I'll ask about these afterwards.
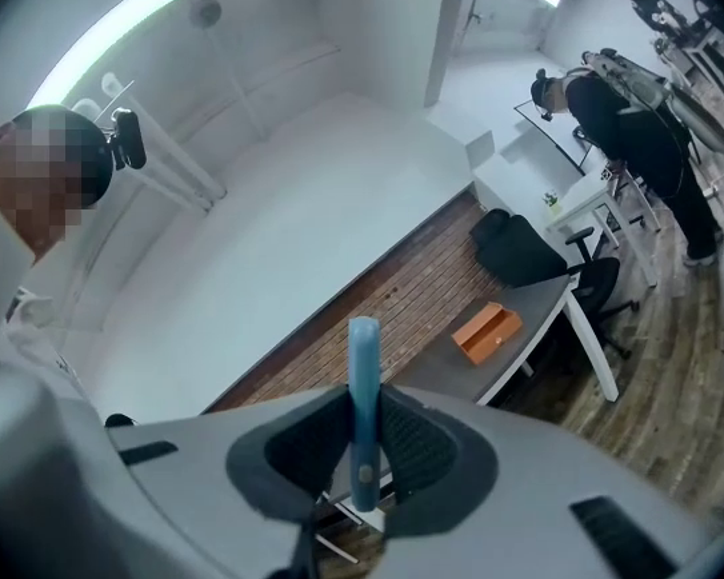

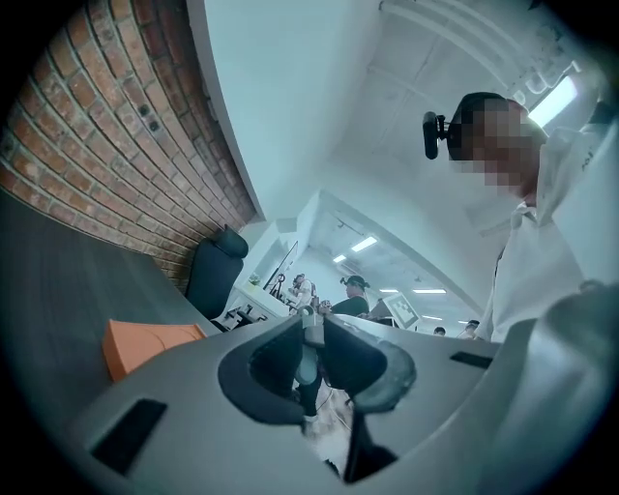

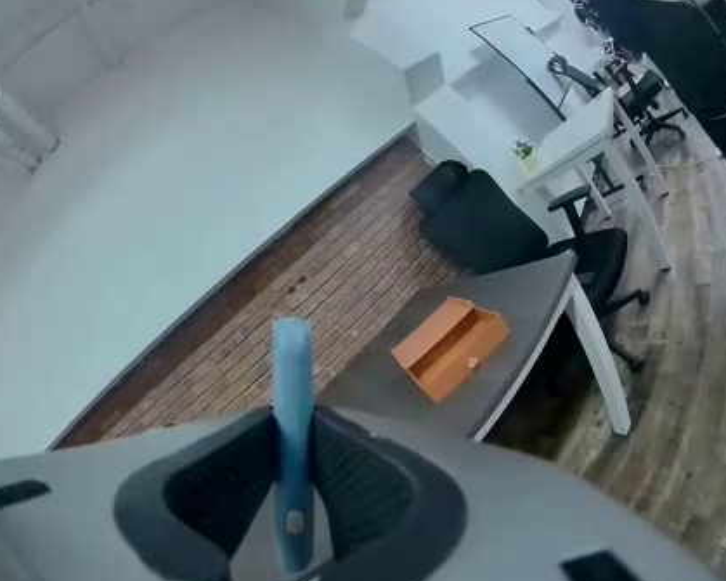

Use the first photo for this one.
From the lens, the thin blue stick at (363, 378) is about 0.10 m away.
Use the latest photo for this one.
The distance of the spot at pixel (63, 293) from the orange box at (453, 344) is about 1.54 m.
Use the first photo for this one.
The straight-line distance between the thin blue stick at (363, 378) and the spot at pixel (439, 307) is 1.35 m.
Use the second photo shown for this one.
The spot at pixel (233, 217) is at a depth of 1.03 m.
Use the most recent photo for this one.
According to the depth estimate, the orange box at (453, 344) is 0.69 m from the camera.
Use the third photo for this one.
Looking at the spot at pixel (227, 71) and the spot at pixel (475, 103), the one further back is the spot at pixel (475, 103).
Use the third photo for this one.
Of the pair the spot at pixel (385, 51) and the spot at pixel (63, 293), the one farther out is the spot at pixel (385, 51).
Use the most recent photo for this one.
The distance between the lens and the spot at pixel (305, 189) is 1.09 m.
